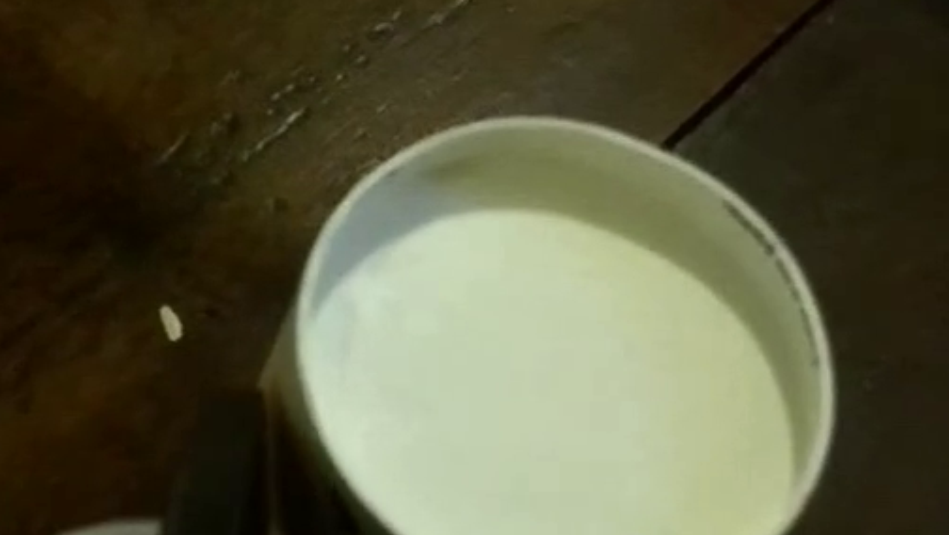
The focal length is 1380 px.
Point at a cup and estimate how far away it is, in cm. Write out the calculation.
Position in the image: (550, 385)
Edges: (293, 306), (789, 526)
Apparent span = sqrt((789 - 293)**2 + (526 - 306)**2) = 543 px
Real span ~ 5.6 cm
Distance = focal length * real span / apparent span = 1380 * 5.6 / 543 = 14.2 cm
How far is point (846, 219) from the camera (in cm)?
30.2
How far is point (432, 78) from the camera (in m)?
0.318
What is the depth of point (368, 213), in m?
0.155
